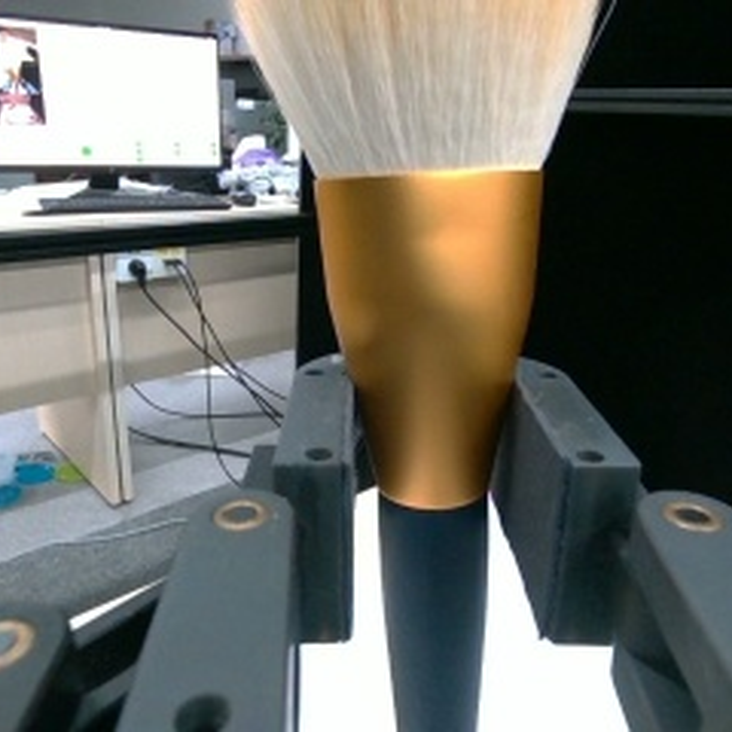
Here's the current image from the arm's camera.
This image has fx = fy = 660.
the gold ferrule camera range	3.3 in
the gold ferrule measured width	1.0 in
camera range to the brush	3.1 in
